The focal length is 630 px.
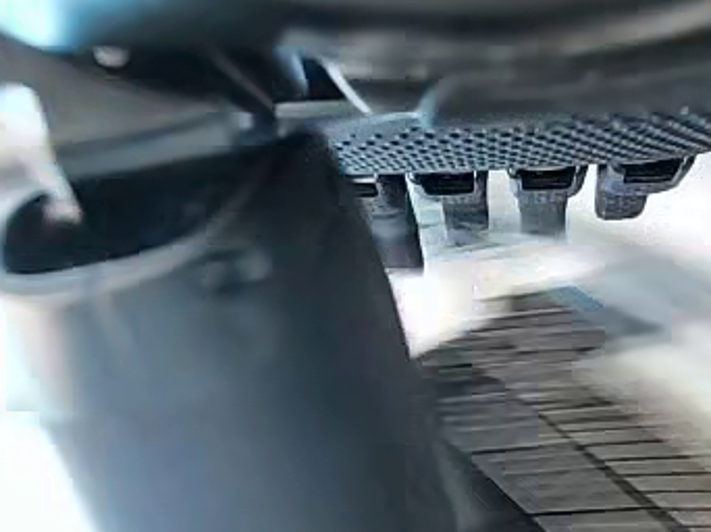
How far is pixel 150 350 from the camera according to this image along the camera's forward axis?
0.184ft

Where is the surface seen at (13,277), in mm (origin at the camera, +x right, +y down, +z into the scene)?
(-26, 1, 55)

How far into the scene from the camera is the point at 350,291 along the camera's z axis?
0.06 meters

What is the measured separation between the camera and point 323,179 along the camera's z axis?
0.212ft

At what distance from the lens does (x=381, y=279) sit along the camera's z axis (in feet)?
0.23

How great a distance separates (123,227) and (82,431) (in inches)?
0.69

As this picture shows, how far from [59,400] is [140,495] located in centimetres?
1.1

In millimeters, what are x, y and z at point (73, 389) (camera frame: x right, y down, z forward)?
(-23, 11, 56)

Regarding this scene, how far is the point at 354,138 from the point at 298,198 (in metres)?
0.02

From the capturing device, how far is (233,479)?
0.06 m

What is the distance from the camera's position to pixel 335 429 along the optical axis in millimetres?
62

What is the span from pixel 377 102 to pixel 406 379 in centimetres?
3.0

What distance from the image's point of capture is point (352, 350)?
64 mm

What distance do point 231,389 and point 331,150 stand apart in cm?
2.8

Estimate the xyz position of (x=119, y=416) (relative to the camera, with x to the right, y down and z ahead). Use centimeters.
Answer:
(-2.0, 1.3, 5.7)

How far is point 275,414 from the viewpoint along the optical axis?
0.06 meters

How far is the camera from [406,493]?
0.220 feet
